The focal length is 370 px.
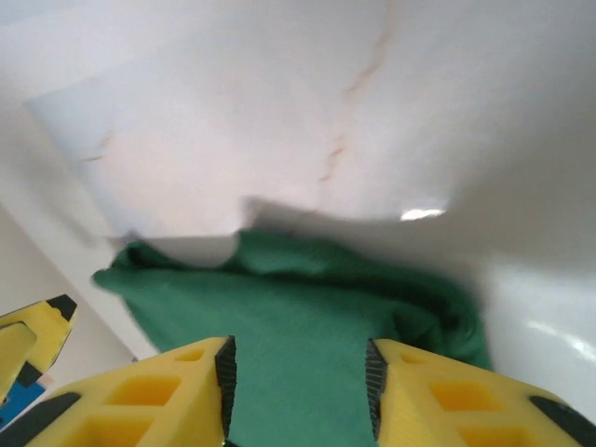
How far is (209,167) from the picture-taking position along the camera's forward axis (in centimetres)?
13.4

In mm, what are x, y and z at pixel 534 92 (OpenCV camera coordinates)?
(40, -22, 62)

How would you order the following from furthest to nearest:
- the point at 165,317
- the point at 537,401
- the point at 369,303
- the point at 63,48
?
1. the point at 165,317
2. the point at 63,48
3. the point at 369,303
4. the point at 537,401

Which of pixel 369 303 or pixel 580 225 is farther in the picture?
pixel 369 303

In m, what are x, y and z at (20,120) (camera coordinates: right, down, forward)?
(-0.177, -0.066, 0.232)

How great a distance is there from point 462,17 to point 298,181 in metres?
0.060

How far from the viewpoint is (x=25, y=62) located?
17.4cm

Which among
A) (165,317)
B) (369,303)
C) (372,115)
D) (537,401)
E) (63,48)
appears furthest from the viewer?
(165,317)

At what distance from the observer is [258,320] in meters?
0.150

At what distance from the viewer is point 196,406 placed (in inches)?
2.44

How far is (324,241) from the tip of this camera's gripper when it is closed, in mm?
39

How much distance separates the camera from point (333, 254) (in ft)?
0.380

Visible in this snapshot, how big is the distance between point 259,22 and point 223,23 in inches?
0.46

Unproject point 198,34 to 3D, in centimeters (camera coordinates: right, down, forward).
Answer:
(-2.6, -5.1, 9.8)

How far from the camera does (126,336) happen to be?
0.576 meters

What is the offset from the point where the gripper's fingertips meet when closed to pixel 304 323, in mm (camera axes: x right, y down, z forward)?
(1, 2, 37)

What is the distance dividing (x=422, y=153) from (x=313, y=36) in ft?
0.114

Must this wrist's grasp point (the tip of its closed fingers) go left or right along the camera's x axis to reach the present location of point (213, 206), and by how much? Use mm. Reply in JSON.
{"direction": "left", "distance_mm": 35}

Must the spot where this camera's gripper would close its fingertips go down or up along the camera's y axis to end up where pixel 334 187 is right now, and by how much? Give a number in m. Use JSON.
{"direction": "up", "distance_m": 0.044}

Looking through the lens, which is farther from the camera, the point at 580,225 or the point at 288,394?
the point at 288,394

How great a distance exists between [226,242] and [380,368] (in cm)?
10.0

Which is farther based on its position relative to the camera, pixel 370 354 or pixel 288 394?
pixel 288 394

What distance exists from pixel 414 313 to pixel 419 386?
0.128 ft

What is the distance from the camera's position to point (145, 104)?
0.441 feet

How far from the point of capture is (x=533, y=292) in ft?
0.281

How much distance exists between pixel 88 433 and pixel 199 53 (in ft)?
0.304

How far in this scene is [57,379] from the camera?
634 millimetres
